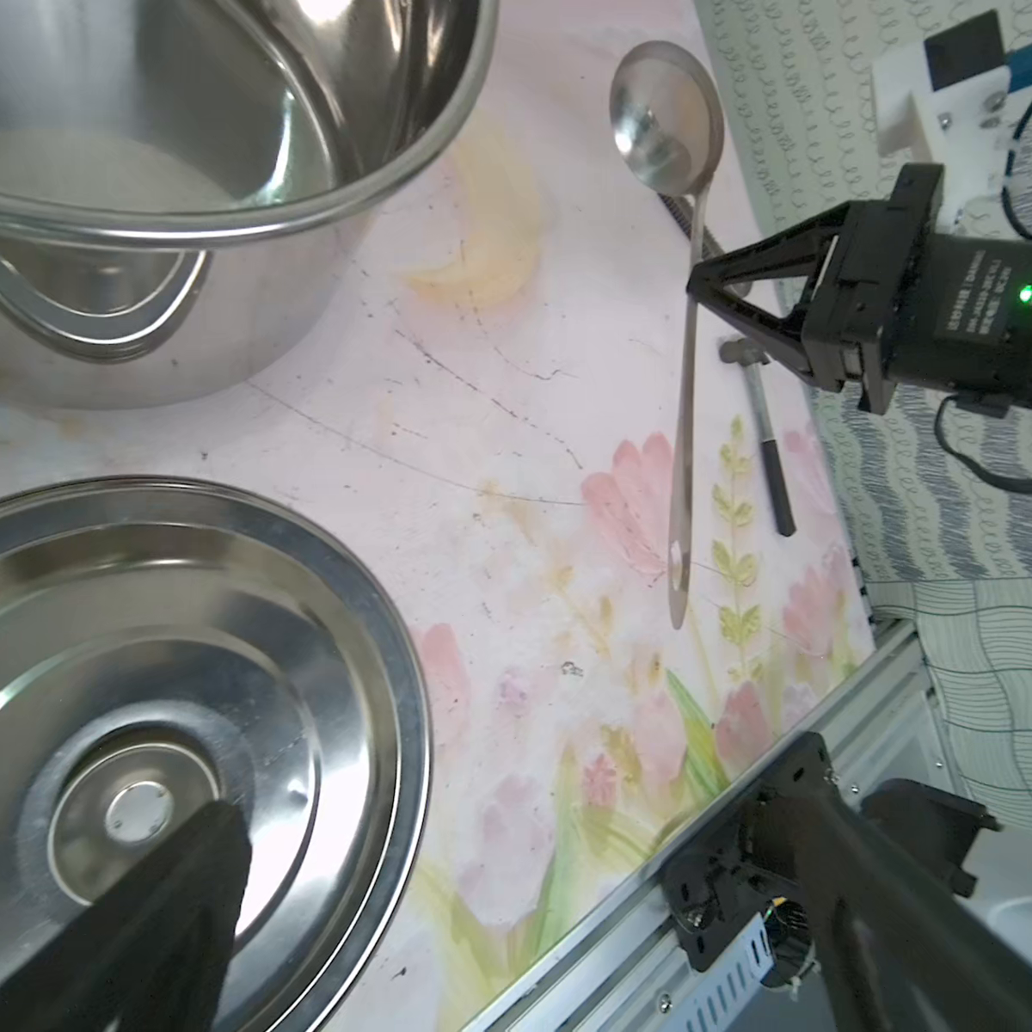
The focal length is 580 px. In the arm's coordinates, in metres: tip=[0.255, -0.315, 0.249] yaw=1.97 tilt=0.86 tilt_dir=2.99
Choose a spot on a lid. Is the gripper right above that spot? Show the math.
Lid: at (121, 650)
Going straight down, the gripper lands at: (286, 714)
Error right in the picture ≈ -0.069 m
Error up in the picture ≈ 0.028 m
Picture right, in the arm's axes = (cos(yaw), sin(yaw)) = (cos(1.97), sin(1.97)) = (-0.389, 0.921)
Picture up, in the arm's axes = (-sin(yaw), cos(yaw)) = (-0.921, -0.389)
Move = error right · picture right + error up · picture up = -0.069 · (-0.389, 0.921) + 0.028 · (-0.921, -0.389) = (0.001, -0.074) m
Target = tip + move = (0.255, -0.315) + (0.001, -0.074) = (0.256, -0.389) m
Distance to move = √(0.001² + (-0.074)²) = 0.074 m
Lined up (within 0.02 m)? 0.074 ≥ 0.02, so no
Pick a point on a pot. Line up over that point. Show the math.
Pot: at (76, 123)
Going straight down, the gripper lands at: (286, 714)
Error right in the picture ≈ -0.117 m
Error up in the picture ≈ 0.258 m
Picture right, in the arm's axes = (cos(yaw), sin(yaw)) = (cos(1.97), sin(1.97)) = (-0.389, 0.921)
Picture up, in the arm's axes = (-sin(yaw), cos(yaw)) = (-0.921, -0.389)
Move = error right · picture right + error up · picture up = -0.117 · (-0.389, 0.921) + 0.258 · (-0.921, -0.389) = (-0.192, -0.208) m
Target = tip + move = (0.255, -0.315) + (-0.192, -0.208) = (0.063, -0.523) m
Distance to move = √((-0.192)² + (-0.208)²) = 0.283 m
Lined up to begin with (within 0.02 m)? 0.283 ≥ 0.02, so no
